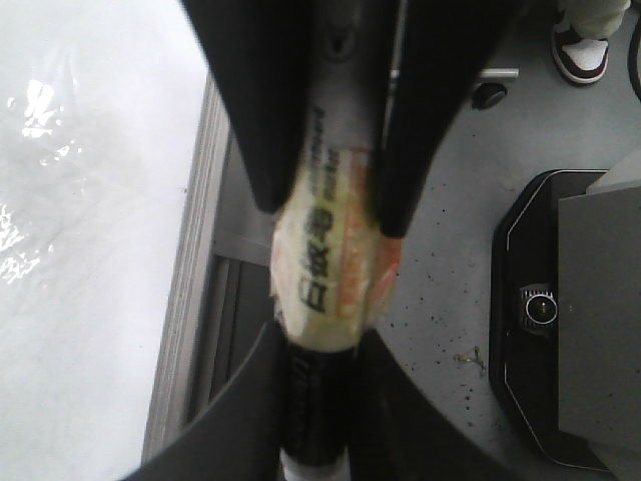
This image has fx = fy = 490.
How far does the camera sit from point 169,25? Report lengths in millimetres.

278 mm, roughly.

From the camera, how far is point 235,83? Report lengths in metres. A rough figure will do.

The depth is 0.08 m.

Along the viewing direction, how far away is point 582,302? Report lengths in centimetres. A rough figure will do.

Depth: 74 cm.

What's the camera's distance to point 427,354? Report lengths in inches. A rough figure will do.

Roughly 40 in from the viewpoint.

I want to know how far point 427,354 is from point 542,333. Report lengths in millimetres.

About 261 mm apart.

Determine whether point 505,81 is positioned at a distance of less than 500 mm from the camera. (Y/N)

N

